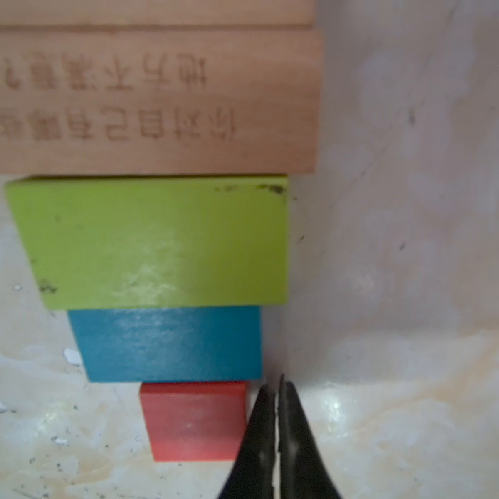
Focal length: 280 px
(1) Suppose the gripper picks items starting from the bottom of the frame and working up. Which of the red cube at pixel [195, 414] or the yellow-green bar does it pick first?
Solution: The red cube.
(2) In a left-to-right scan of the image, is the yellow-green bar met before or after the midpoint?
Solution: Before.
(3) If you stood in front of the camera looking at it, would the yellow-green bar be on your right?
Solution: Yes.
